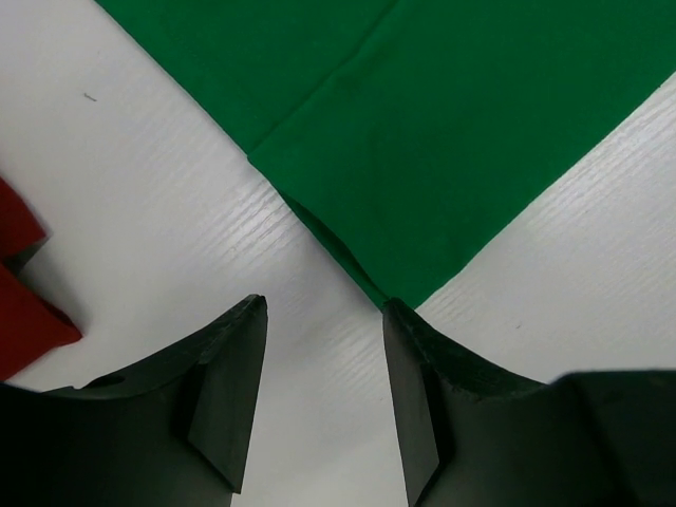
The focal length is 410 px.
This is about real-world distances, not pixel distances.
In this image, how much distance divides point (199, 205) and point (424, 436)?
0.505ft

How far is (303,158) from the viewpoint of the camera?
177 millimetres

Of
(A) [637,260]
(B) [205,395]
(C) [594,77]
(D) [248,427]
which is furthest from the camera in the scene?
(A) [637,260]

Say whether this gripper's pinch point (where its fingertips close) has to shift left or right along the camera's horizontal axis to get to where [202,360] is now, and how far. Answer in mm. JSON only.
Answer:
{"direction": "left", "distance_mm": 24}

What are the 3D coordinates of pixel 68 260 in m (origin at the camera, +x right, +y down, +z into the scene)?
(-0.135, 0.000, 0.203)

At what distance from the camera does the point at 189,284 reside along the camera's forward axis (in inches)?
8.03

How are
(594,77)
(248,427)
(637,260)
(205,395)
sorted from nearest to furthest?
(205,395) → (248,427) → (594,77) → (637,260)

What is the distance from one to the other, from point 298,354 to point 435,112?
13.2 cm

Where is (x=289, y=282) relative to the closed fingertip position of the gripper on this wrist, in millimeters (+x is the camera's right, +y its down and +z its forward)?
(-19, -5, 52)

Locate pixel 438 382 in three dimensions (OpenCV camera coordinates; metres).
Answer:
(0.018, 0.022, 0.074)

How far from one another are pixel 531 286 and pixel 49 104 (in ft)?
0.789

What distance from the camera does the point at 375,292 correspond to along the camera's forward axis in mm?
191

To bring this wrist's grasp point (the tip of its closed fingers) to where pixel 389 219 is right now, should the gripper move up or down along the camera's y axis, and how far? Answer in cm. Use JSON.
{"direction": "up", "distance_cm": 3.4}

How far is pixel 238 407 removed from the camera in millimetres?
108

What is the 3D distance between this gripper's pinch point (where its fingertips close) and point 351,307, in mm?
56

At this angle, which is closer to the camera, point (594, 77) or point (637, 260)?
point (594, 77)

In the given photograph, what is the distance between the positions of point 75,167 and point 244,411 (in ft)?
0.498

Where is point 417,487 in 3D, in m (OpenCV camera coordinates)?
(0.017, 0.049, 0.088)

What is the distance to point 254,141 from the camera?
184 mm

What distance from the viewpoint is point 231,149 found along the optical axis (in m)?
0.188

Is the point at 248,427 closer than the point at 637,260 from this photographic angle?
Yes

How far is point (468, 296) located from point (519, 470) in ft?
0.524

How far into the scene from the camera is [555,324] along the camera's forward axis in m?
0.202

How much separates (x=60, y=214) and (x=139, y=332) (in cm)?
6.8

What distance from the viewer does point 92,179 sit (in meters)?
0.194

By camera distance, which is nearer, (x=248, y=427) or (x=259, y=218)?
(x=248, y=427)

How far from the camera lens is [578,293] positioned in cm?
19.7
